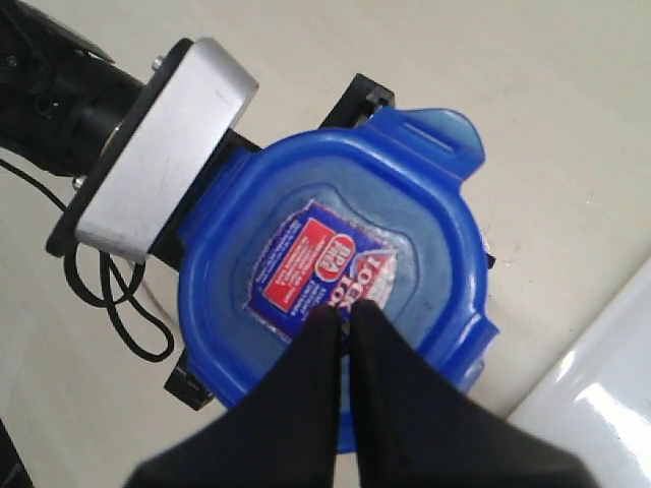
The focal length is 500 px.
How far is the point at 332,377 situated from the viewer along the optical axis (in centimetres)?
8.5

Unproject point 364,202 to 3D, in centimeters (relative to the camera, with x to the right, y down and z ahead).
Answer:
(1.1, -0.6, 13.8)

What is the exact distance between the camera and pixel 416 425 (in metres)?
0.065

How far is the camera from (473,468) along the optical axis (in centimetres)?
5.2

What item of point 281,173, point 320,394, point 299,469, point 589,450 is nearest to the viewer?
point 299,469

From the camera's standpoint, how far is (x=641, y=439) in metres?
0.273

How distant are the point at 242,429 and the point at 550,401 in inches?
10.99

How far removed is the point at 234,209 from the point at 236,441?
0.091m

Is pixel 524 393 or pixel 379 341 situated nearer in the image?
pixel 379 341

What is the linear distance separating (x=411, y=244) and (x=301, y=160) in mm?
40

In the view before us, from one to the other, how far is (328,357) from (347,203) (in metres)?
0.058

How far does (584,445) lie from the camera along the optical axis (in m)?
0.272

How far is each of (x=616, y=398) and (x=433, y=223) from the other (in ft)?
0.778

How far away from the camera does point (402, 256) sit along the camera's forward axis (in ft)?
0.434

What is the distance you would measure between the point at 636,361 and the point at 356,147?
0.903 feet

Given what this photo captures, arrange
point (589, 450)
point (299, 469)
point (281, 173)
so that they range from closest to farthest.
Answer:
point (299, 469)
point (281, 173)
point (589, 450)

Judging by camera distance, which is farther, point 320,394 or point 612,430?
point 612,430

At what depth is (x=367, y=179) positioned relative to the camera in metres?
0.139

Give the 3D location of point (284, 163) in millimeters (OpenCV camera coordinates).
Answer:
(-12, -18, 145)

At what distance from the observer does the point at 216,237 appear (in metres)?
0.145

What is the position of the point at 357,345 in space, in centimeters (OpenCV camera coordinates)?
(0.7, 2.4, 9.8)

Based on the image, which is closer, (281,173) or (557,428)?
(281,173)

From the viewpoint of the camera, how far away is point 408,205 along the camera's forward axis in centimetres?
13.5
